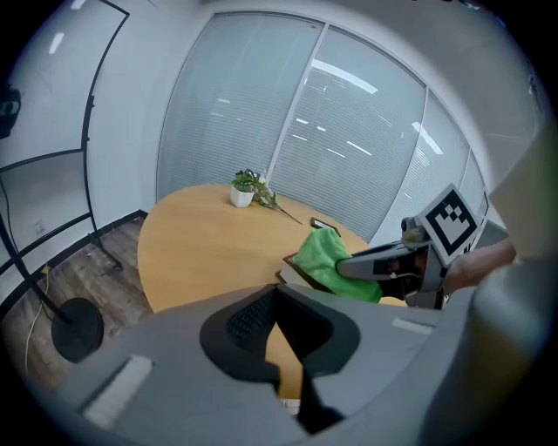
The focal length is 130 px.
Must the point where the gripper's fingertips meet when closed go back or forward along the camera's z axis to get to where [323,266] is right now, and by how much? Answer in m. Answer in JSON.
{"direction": "forward", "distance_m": 0.072}

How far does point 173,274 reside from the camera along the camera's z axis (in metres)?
0.169

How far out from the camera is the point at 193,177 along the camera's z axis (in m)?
0.959

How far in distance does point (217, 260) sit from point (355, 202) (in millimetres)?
1085

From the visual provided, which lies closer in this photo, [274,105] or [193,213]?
[193,213]

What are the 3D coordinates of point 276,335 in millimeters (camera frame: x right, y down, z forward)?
(0, 161, 150)

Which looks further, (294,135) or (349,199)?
(349,199)

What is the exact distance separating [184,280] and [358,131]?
1231 mm

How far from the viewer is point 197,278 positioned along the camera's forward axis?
0.605 feet

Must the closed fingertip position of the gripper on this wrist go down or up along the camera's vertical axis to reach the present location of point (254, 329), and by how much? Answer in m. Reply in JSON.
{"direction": "down", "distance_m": 0.019}

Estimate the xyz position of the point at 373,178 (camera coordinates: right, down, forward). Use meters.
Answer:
(0.780, -0.348, 0.895)

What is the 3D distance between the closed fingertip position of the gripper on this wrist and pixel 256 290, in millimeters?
28

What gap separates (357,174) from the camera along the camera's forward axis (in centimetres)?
89.8

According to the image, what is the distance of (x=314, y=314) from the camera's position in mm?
65

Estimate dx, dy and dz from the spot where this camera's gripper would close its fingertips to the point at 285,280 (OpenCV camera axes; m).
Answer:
(0.009, 0.061, 0.132)

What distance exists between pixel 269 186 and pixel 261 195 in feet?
1.304

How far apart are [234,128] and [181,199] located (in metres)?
0.732

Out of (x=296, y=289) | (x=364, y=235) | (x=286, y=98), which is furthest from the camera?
(x=364, y=235)

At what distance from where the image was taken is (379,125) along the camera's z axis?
2.404 feet

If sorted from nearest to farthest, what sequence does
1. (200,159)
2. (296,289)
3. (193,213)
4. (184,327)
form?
(184,327), (296,289), (193,213), (200,159)

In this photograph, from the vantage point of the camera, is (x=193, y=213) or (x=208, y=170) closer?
(x=193, y=213)

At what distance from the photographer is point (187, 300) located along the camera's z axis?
0.147 meters

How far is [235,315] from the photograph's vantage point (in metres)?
0.061

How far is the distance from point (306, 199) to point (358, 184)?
1.450 ft

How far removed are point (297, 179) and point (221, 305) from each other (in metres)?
0.969

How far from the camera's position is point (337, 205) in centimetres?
99.7

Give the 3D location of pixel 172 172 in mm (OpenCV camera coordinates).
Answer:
(-925, -428, 947)
